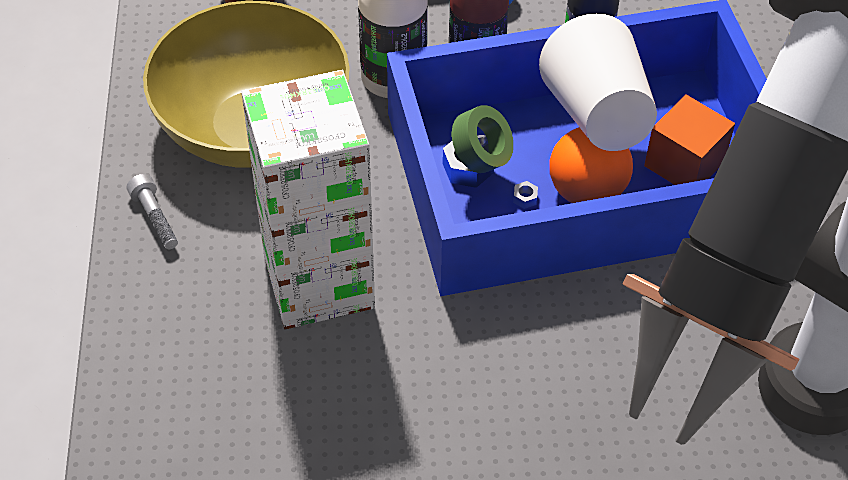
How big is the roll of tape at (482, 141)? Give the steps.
True size ≈ 5.2 cm
Endpoints: (469, 110), (495, 168)
Apparent size = sqrt((495 - 469)^2 + (168 - 110)^2) = 64 px
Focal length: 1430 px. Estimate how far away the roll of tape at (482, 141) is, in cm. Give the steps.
Depth = focal length * true size / apparent size = 1430 * 5.2 / 64 = 116.2 cm
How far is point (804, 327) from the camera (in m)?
1.02
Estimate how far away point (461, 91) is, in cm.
123.4
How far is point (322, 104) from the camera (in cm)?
99.1
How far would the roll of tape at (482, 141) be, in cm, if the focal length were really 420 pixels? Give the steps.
Depth = focal length * true size / apparent size = 420 * 5.2 / 64 = 34.1 cm
